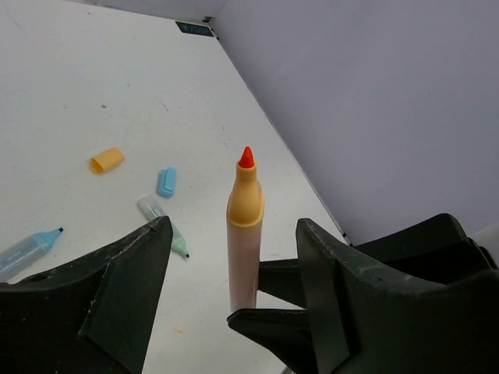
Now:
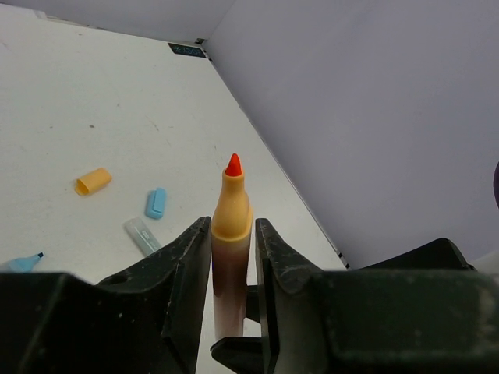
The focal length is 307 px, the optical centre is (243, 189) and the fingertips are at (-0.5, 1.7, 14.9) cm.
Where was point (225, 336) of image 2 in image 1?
[240, 308]
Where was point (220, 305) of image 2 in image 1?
[235, 280]
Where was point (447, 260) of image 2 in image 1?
[447, 234]
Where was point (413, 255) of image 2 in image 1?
[415, 230]
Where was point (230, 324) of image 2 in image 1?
[244, 297]
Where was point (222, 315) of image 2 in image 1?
[237, 289]
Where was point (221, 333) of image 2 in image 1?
[236, 305]
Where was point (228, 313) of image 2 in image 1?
[243, 287]
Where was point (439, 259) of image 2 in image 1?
[439, 234]
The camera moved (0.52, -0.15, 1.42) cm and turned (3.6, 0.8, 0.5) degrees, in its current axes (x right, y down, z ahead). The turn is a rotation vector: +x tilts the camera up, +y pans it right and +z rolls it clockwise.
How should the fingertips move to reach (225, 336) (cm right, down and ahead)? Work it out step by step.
In image 1: (240, 308)
Lens distortion: small
Without the rotation = (240, 308) rotated by (-3.6, -0.8, -0.5) degrees = (237, 331)
Shift in x = 237 - 225 = 12 px
Pixels from centre = 237 - 243 = -6 px
Depth = (focal length * move right - pixels from centre * move ahead) / shift = (307 * 0.52 - (-6) * 1.42) / 12 = (159.64 - (-8.52)) / 12 = 168.16 / 12 = 14.0 cm
Right of the camera = (x - centre x) * depth / focal length = (225 - 243) * 14.0 / 307 = -0.8 cm
Down from the camera = (y - centre y) * depth / focal length = (336 - 189) * 14.0 / 307 = 6.7 cm
Offset = (right, down, depth) - fingertips = (-0.8, 6.7, 14.0) - (-0.5, 1.7, 14.9) = (-0.3, 5.0, -0.9) cm
Would the fingertips close on that exact spot? no
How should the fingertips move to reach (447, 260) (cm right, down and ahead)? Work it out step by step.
In image 1: (447, 234)
Lens distortion: small
Without the rotation = (447, 234) rotated by (-3.6, -0.8, -0.5) degrees = (444, 252)
Shift in y = 252 - 260 = -8 px, too small to triangulate
Depth by eye ≈ 14.8 cm
Right of the camera ≈ 10.0 cm
Down from the camera ≈ 3.5 cm
Offset = (right, down, depth) - fingertips = (10.0, 3.5, 14.8) - (-0.5, 1.7, 14.9) = (10.5, 1.8, -0.1) cm
Would the fingertips close on that exact spot? no
